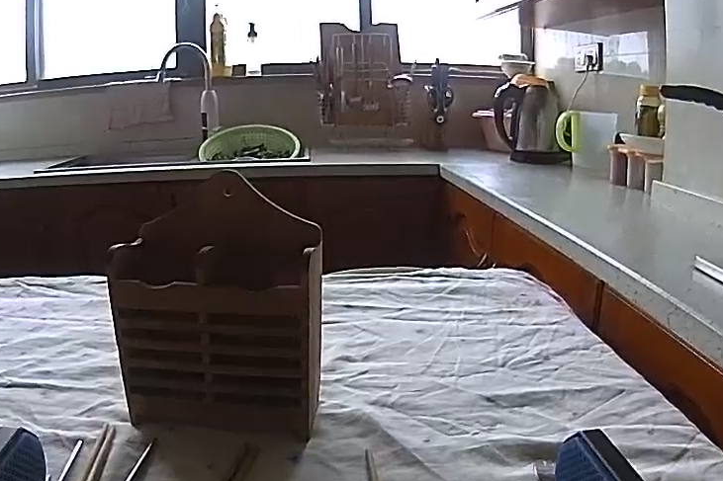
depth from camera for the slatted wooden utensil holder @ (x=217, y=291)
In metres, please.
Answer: 0.407
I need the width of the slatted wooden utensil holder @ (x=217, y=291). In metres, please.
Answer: 0.149
